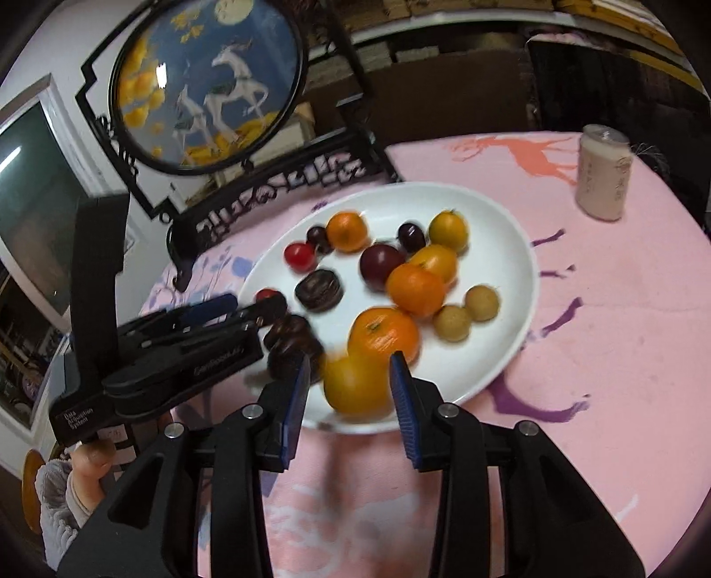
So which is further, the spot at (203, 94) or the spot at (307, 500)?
the spot at (203, 94)
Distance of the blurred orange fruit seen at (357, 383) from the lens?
141 mm
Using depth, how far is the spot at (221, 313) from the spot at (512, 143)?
469 mm
